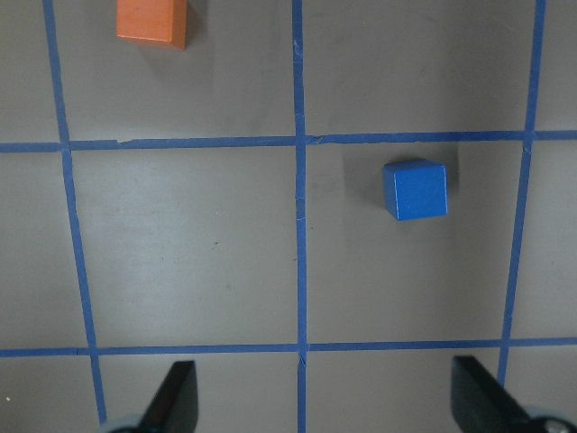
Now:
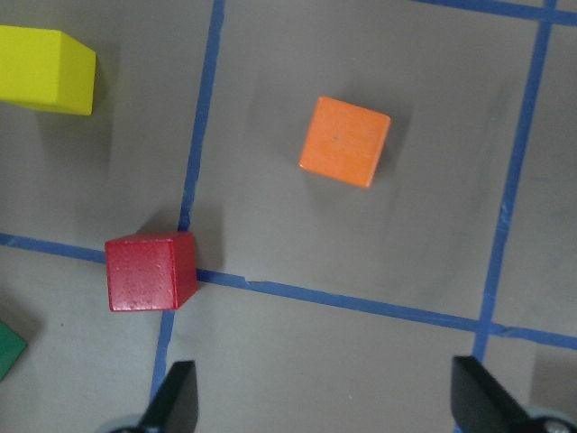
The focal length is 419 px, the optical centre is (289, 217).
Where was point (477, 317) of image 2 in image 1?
[294, 134]
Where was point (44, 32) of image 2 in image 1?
out of view
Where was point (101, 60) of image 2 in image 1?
out of view
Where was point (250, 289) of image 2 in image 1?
[123, 148]
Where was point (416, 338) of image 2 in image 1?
[254, 159]
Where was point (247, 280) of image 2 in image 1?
[119, 141]
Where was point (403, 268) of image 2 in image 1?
[231, 107]
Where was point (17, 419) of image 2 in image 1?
out of view
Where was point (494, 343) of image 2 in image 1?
[311, 150]
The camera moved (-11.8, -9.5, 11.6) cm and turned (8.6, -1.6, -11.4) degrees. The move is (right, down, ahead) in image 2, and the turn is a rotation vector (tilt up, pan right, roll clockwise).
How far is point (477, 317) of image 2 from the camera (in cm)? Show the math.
In image 1: (294, 134)
Lens distortion: small
With the camera's turn undone = (294, 134) rotated by (-8.6, 1.6, 11.4) degrees = (315, 201)
Shift in x = 315 - 477 = -162 px
Pixels from centre = 315 - 289 = 26 px
Depth = (focal length * move right - pixels from centre * move ahead) / shift = (419 * (-11.8) - 26 * 11.6) / (-162) = (-4944.2 - 301.6) / (-162) = -5245.8 / (-162) = 32.4 cm
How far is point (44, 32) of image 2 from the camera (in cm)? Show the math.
In image 1: out of view, so can't triangulate
Estimated depth: about 27.4 cm
